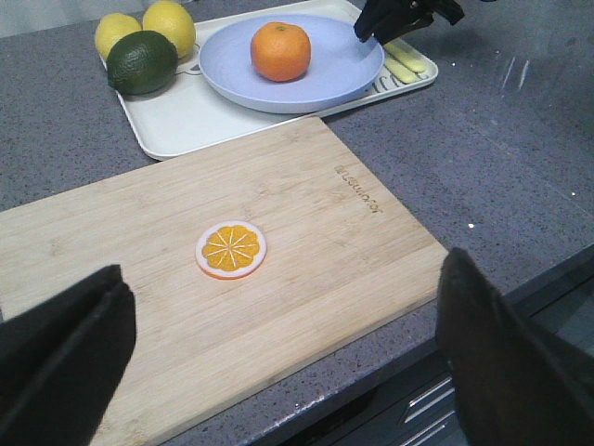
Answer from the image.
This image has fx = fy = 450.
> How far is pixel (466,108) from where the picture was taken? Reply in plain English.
The distance between the lens and pixel (466,108) is 20.9in.
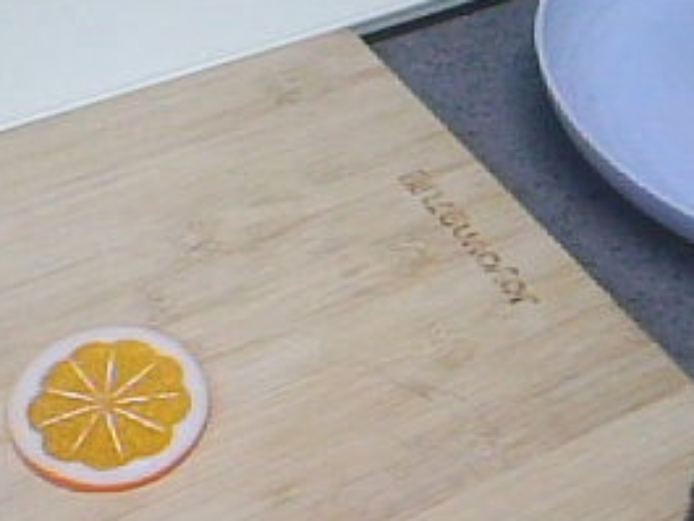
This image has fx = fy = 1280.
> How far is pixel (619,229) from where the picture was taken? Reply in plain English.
The distance between the lens and pixel (619,229) is 17.7in.
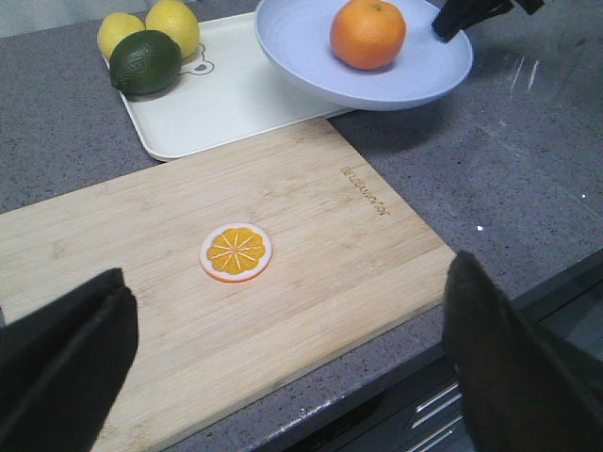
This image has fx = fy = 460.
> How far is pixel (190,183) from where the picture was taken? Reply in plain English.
The distance between the lens and pixel (190,183) is 16.7in.
